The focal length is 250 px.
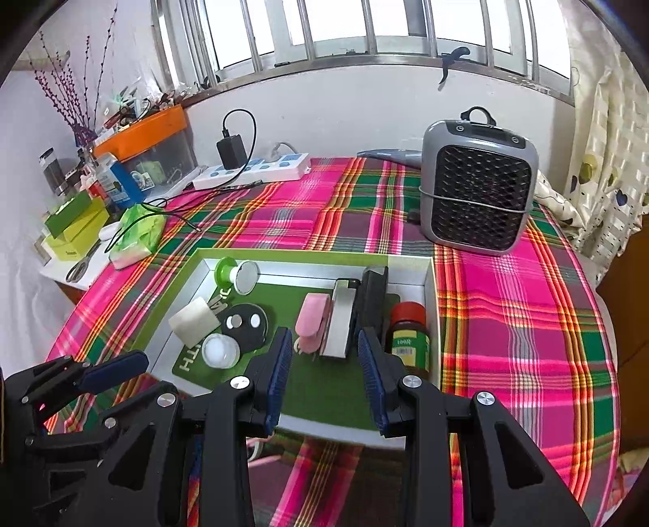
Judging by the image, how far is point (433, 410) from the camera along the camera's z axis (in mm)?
62

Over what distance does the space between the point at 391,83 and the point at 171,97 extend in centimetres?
54.4

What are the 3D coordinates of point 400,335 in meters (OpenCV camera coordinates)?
(0.049, 0.040, 0.150)

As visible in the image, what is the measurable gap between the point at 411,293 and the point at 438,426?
161 mm

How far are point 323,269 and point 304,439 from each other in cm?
14.3

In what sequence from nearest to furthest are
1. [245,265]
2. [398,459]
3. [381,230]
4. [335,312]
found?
[398,459] < [335,312] < [245,265] < [381,230]

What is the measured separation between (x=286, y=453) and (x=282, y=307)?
124 mm

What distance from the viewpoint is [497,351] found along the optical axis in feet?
0.508

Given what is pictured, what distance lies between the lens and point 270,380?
0.260 feet

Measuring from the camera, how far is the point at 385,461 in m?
0.121

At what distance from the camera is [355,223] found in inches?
11.32

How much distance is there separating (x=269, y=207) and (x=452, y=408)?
0.337m

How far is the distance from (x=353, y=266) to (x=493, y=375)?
14.9cm

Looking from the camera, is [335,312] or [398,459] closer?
[398,459]

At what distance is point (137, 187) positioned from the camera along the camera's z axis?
518 mm

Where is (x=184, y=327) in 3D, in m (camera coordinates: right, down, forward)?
(-0.114, 0.046, 0.181)

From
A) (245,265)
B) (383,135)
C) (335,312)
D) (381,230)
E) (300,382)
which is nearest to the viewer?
(300,382)

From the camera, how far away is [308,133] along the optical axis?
0.540 metres

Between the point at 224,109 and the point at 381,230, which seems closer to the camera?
the point at 381,230

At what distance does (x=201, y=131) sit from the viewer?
1.875 feet

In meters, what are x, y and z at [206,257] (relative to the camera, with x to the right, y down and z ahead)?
(-0.129, -0.017, 0.255)

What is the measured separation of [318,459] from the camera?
12.8 cm

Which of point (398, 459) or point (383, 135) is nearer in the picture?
point (398, 459)
